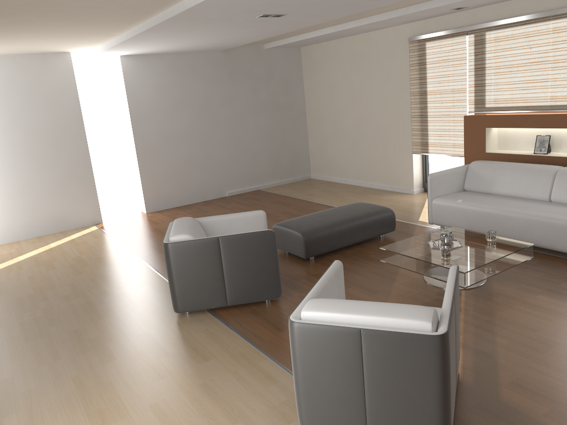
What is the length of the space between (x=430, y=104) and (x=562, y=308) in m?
4.05

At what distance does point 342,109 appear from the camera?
8635 millimetres

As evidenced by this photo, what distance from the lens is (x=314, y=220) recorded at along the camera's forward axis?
17.5 feet

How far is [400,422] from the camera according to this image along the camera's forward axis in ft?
7.49

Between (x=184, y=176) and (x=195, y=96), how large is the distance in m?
1.36

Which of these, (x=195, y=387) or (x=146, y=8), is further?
(x=146, y=8)

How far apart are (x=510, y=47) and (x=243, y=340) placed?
4720mm

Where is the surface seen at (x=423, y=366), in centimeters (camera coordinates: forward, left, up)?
(216, -62, -68)

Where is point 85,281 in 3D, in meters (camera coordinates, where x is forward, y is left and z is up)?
(5.16, 2.08, -0.73)

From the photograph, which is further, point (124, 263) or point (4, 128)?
point (4, 128)

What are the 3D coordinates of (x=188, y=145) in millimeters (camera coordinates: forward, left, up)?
(8347, 1614, 1144)

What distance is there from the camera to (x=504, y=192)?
5488 millimetres

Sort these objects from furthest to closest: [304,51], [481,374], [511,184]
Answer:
[304,51] → [511,184] → [481,374]

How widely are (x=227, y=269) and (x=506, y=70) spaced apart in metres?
4.29

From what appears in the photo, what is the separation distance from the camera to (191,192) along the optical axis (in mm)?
8509

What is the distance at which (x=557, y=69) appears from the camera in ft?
17.8

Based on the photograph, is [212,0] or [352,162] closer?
[212,0]

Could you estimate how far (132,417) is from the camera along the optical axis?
112 inches

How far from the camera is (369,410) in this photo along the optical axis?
233 cm

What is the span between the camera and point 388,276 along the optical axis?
4.52 metres

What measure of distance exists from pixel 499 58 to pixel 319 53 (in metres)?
3.62

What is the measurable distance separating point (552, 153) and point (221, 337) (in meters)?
4.52

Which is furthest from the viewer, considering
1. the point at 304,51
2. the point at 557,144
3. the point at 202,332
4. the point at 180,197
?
the point at 304,51
